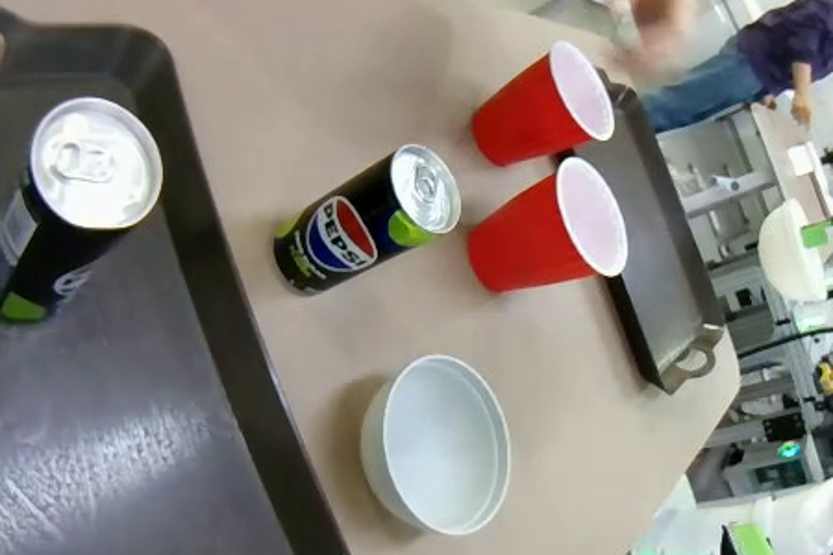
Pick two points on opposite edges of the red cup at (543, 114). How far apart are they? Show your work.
True size ≈ 7.9 cm
Endpoints: (514, 80), (570, 147)
Apparent size = √((570 - 514)² + (147 - 80)²) = 87 px
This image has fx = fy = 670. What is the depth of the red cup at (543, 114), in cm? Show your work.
Depth = focal length · true size / apparent size = 670 · 7.9 / 87 = 60.8 cm
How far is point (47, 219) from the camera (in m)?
0.186
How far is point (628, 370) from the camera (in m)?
0.763
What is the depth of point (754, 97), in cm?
227.8
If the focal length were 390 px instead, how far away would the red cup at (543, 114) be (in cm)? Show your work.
Depth = focal length · true size / apparent size = 390 · 7.9 / 87 = 35.4 cm
